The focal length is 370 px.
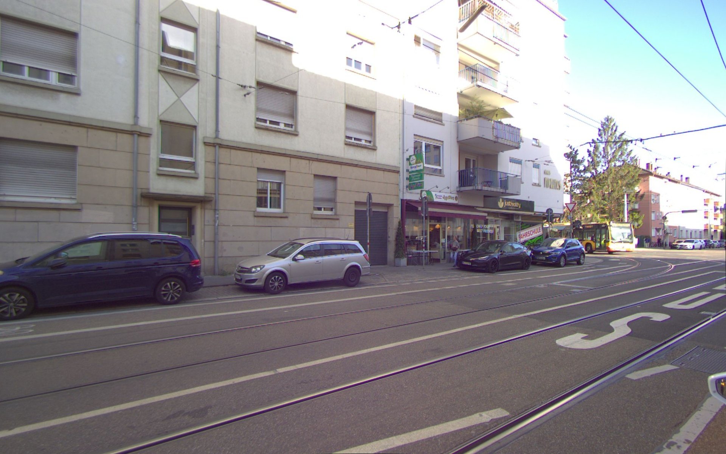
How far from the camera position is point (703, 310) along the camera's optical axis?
7.41 m

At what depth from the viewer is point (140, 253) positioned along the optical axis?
866cm

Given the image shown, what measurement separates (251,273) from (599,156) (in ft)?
210

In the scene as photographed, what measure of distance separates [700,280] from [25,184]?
20819 mm

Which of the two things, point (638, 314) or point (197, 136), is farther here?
point (197, 136)

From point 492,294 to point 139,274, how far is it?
27.5 ft

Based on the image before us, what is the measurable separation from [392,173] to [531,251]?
30.6 feet

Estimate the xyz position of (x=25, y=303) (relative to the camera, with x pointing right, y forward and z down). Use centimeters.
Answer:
(-675, 737, 140)

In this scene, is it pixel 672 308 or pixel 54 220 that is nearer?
pixel 672 308

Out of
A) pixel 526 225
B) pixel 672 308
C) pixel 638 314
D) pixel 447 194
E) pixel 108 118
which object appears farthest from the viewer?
pixel 526 225

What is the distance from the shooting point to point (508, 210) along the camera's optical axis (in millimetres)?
26421

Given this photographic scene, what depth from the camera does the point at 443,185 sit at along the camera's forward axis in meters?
20.9

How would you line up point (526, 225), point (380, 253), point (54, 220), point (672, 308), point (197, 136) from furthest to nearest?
1. point (526, 225)
2. point (380, 253)
3. point (197, 136)
4. point (54, 220)
5. point (672, 308)

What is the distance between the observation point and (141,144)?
12.0 m

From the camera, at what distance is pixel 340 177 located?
54.6 feet

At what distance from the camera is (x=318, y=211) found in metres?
16.1

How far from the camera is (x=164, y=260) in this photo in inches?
348

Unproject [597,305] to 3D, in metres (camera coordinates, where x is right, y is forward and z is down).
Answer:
(4.92, 7.91, 1.55)

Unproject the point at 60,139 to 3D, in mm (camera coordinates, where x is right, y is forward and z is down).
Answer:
(-8802, 10738, -2490)

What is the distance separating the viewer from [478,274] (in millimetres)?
14935

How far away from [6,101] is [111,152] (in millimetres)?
2556

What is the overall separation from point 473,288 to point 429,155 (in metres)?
16.8

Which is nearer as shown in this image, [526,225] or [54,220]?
[54,220]
